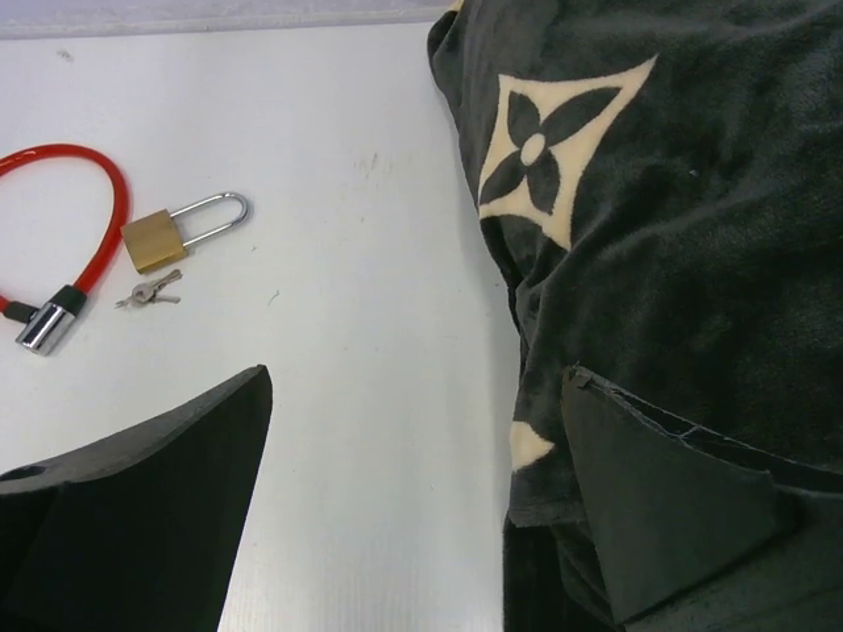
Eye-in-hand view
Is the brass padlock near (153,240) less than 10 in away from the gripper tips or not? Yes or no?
No
